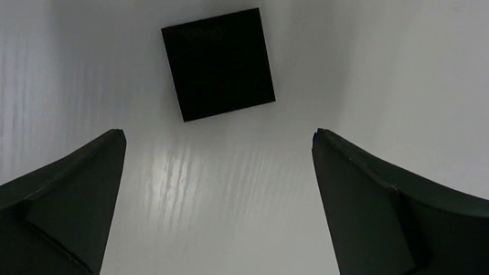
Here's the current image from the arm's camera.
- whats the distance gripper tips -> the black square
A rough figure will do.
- approx. 5 centimetres
